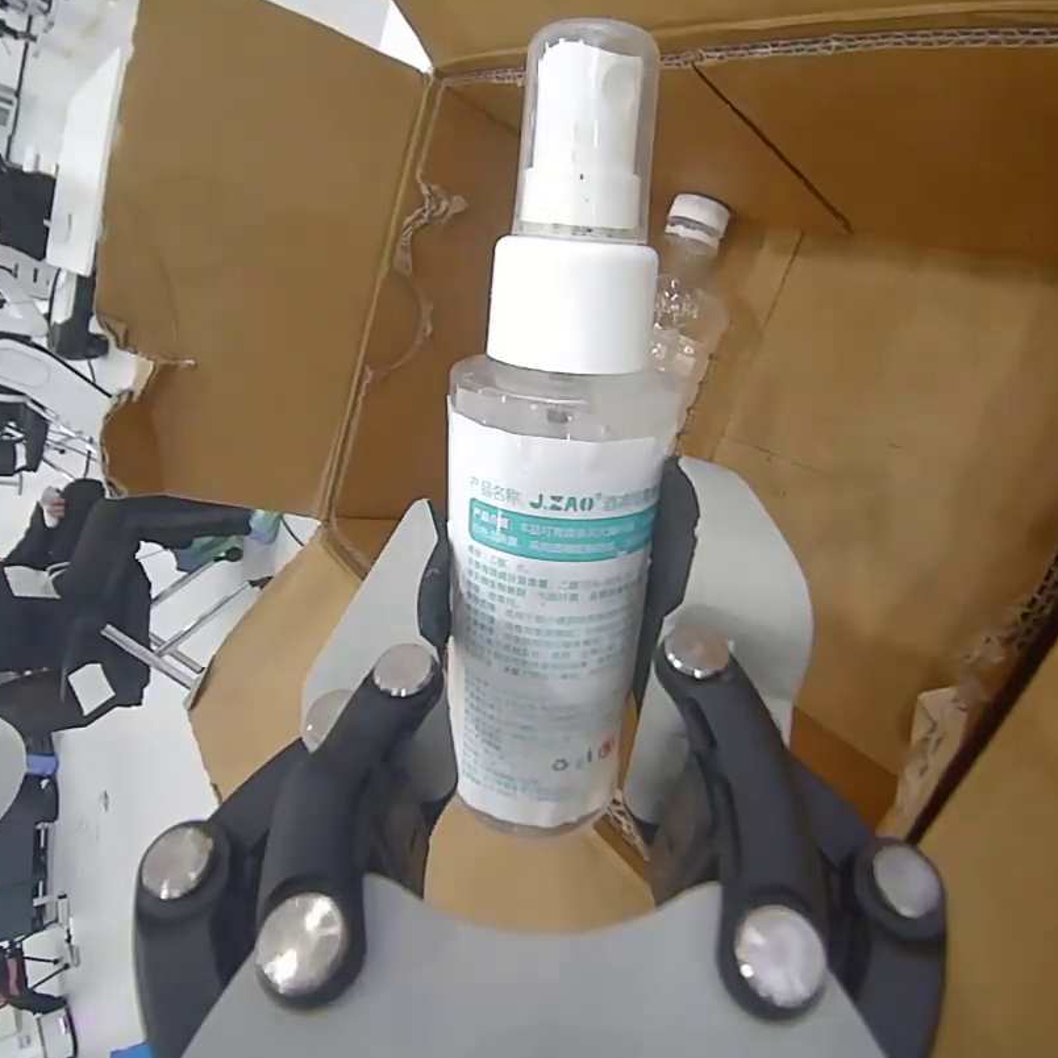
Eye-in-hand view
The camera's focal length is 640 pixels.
Find the true width of the white spray bottle. In centimeters, please. Roughly is fine. Write numbers in words.
Four centimetres
